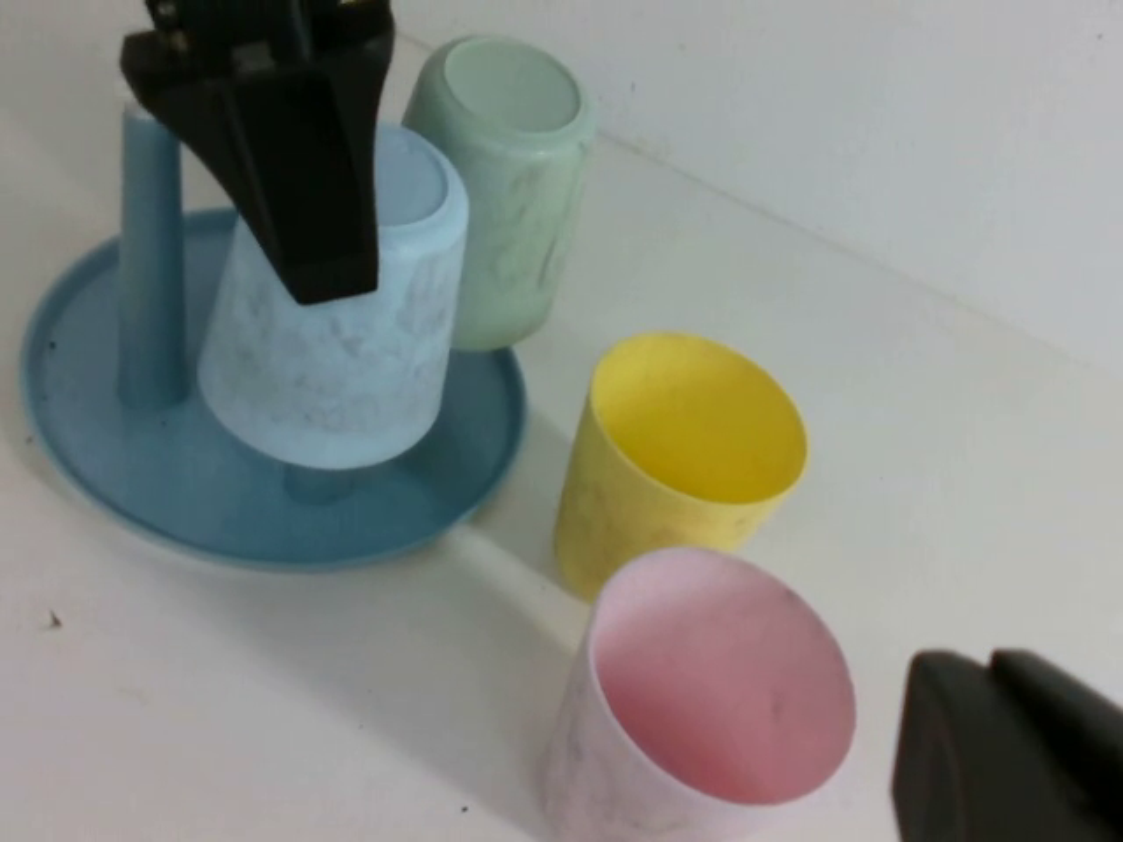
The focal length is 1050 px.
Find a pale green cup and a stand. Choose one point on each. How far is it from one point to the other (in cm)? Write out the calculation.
Pale green cup: at (511, 195), depth ≈ 32.7 cm
Stand: at (106, 441), depth ≈ 35.9 cm
Offset in the image plane ≈ 15.8 cm
Depth offset = 35.9 - 32.7 = 3.2 cm
Straight-line distance = √(offset in the image plane² + depth offset²) = √(15.8² + 3.2²) = 16.1 cm
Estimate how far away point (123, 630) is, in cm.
32.3
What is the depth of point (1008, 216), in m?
0.538
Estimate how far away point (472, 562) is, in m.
0.374
